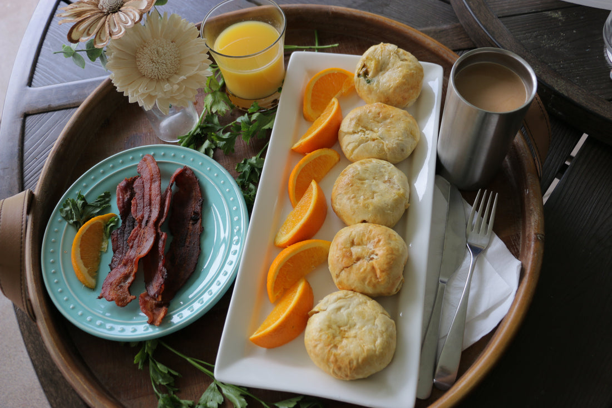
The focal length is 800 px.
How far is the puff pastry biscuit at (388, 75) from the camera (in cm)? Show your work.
Edges: (354, 75), (423, 75)
True span ~ 7.3 cm
Span in the image = 423 - 354 = 69 px
Distance = focal length * true span / span in the image = 800 * 7.3 / 69 = 84.6 cm
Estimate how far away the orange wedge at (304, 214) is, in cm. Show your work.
Edges: (318, 184), (276, 246)
True span ~ 7.3 cm
Span in the image = sqrt((318 - 276)**2 + (246 - 184)**2) = 75 px
Distance = focal length * true span / span in the image = 800 * 7.3 / 75 = 77.9 cm
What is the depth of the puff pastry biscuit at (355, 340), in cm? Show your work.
Edges: (304, 335), (396, 335)
True span ~ 8.2 cm
Span in the image = 396 - 304 = 92 px
Distance = focal length * true span / span in the image = 800 * 8.2 / 92 = 71.3 cm
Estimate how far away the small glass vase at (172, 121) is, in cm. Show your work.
Edges: (146, 117), (198, 117)
True span ~ 5.8 cm
Span in the image = 198 - 146 = 52 px
Distance = focal length * true span / span in the image = 800 * 5.8 / 52 = 89.2 cm
